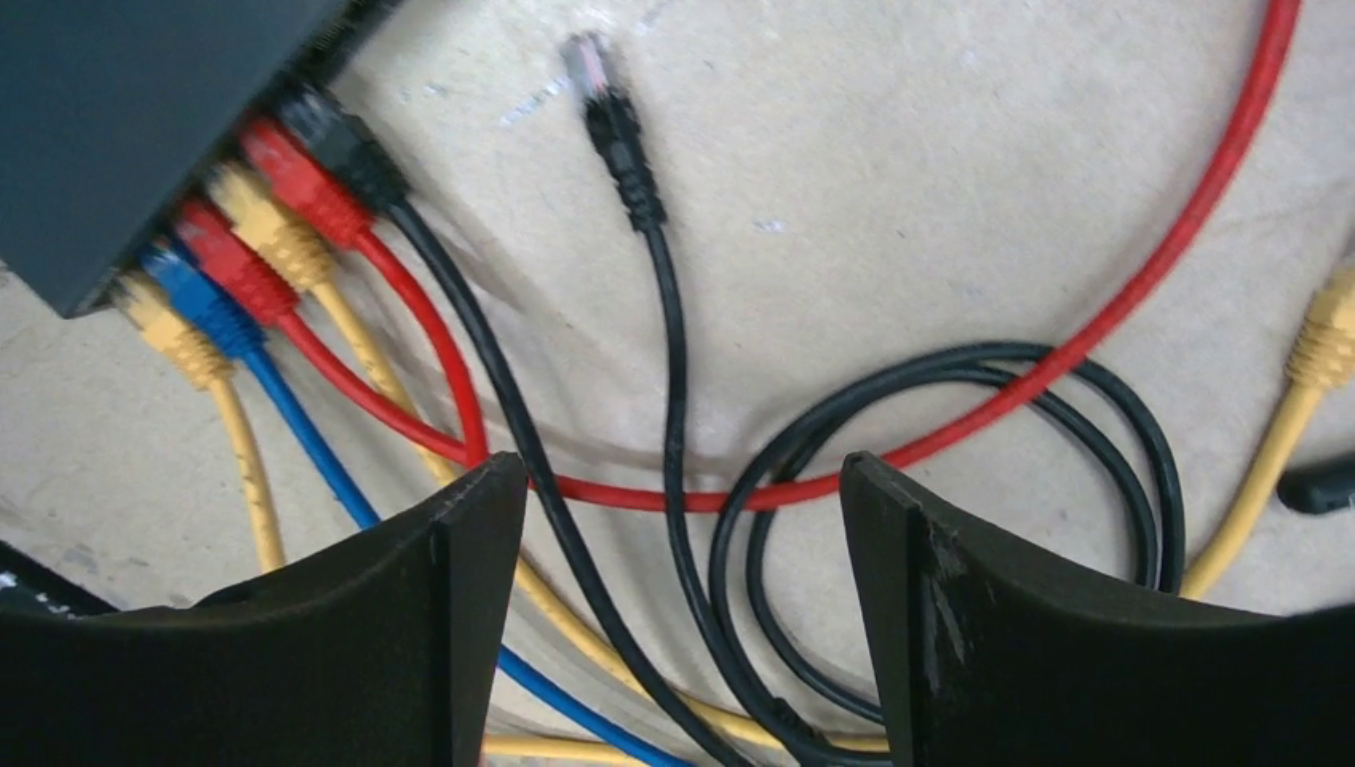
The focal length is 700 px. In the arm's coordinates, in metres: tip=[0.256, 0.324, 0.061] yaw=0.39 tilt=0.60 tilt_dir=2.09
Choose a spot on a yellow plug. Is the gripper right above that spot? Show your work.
Yellow plug: pixel (270, 230)
Spot straight below the gripper: (699, 446)
Error right in the image ≈ -0.105 m
Error up in the image ≈ 0.059 m
Image right, in the arm's axes = (cos(yaw), sin(yaw)) = (cos(0.39), sin(0.39)) = (0.925, 0.380)
Image up, in the arm's axes = (-sin(yaw), cos(yaw)) = (-0.380, 0.925)
Move = error right × image right + error up × image up = -0.105 × (0.925, 0.380) + 0.059 × (-0.380, 0.925) = (-0.120, 0.015) m
Target = tip + move = (0.256, 0.324) + (-0.120, 0.015) = (0.136, 0.339) m
Length of the move = √((-0.120)² + 0.015²) = 0.121 m
Lined up (within 0.02 m)? 0.121 ≥ 0.02, so no
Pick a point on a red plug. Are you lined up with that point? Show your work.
Red plug: pixel (232, 264)
Spot straight below the gripper: (699, 446)
Error right in the image ≈ -0.117 m
Error up in the image ≈ 0.051 m
Image right, in the arm's axes = (cos(yaw), sin(yaw)) = (cos(0.39), sin(0.39)) = (0.925, 0.380)
Image up, in the arm's axes = (-sin(yaw), cos(yaw)) = (-0.380, 0.925)
Move = error right × image right + error up × image up = -0.117 × (0.925, 0.380) + 0.051 × (-0.380, 0.925) = (-0.128, 0.003) m
Target = tip + move = (0.256, 0.324) + (-0.128, 0.003) = (0.128, 0.327) m
Length of the move = √((-0.128)² + 0.003²) = 0.128 m
Lined up (within 0.02 m)? 0.128 ≥ 0.02, so no
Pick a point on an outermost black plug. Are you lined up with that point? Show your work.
Outermost black plug: pixel (331, 131)
Spot straight below the gripper: (699, 446)
Error right in the image ≈ -0.085 m
Error up in the image ≈ 0.083 m
Image right, in the arm's axes = (cos(yaw), sin(yaw)) = (cos(0.39), sin(0.39)) = (0.925, 0.380)
Image up, in the arm's axes = (-sin(yaw), cos(yaw)) = (-0.380, 0.925)
Move = error right × image right + error up × image up = -0.085 × (0.925, 0.380) + 0.083 × (-0.380, 0.925) = (-0.110, 0.044) m
Target = tip + move = (0.256, 0.324) + (-0.110, 0.044) = (0.146, 0.368) m
Length of the move = √((-0.110)² + 0.044²) = 0.118 m
Lined up (within 0.02 m)? 0.118 ≥ 0.02, so no
